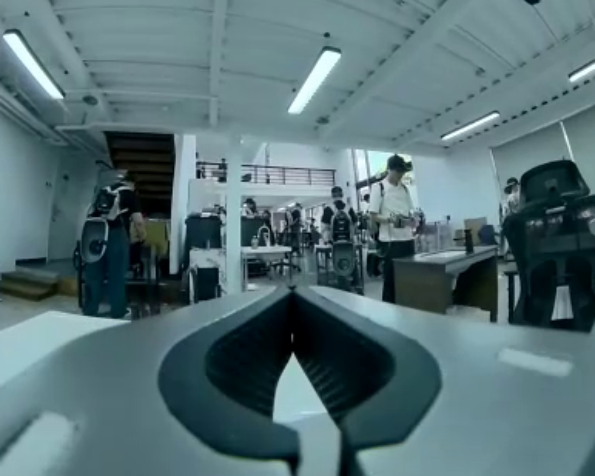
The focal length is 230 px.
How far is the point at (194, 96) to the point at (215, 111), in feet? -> A straight line from the point at (194, 96) to the point at (215, 111) would be 1.6 feet long.
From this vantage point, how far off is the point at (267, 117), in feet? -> The camera sees the point at (267, 117) at a depth of 11.4 feet.
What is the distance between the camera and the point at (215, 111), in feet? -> The range from the camera to the point at (215, 111) is 9.5 feet.
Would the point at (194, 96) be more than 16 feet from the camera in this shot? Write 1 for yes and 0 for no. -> 0
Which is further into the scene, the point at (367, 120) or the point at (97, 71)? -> Between the point at (97, 71) and the point at (367, 120), the one that lies farther from the camera is the point at (367, 120).
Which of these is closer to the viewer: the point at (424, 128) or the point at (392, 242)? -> Of the point at (424, 128) and the point at (392, 242), nearest the camera position is the point at (392, 242).
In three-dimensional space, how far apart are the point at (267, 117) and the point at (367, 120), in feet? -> The vector from the point at (267, 117) to the point at (367, 120) has a length of 5.9 feet.
